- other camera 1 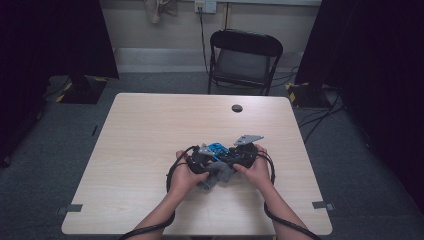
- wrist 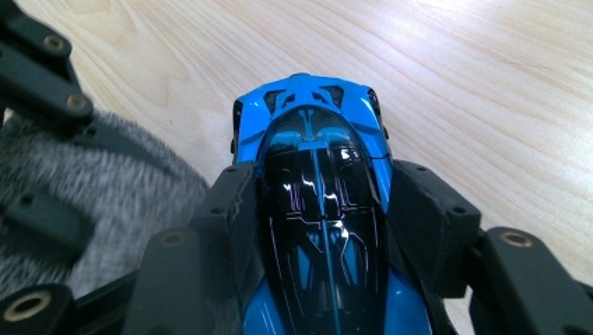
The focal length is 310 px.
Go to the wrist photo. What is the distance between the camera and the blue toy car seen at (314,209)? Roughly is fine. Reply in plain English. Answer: Depth: 8 centimeters.
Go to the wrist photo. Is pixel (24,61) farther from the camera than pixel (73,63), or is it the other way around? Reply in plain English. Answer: The more distant is pixel (73,63).
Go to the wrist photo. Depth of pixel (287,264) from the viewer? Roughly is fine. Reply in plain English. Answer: 8 centimeters from the camera.
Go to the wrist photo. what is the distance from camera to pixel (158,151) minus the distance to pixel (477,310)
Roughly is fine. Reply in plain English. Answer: 4 centimeters behind.
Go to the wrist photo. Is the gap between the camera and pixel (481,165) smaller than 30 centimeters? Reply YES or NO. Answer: YES.
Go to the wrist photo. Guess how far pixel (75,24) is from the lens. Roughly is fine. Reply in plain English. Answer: Approximately 23 centimeters.
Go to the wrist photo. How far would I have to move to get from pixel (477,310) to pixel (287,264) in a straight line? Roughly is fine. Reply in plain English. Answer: roughly 4 centimeters
